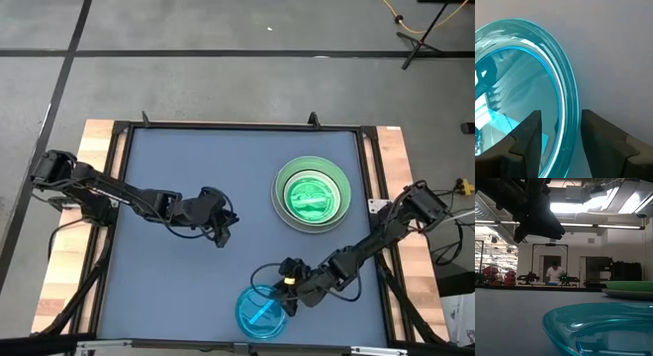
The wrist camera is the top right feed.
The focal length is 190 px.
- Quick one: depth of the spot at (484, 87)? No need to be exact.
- 0.16m.
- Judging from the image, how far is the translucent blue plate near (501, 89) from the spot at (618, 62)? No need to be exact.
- 0.10m.
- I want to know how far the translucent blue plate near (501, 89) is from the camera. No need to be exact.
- 0.15m.
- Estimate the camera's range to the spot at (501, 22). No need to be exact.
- 0.16m.
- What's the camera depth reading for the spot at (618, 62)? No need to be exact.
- 0.11m.
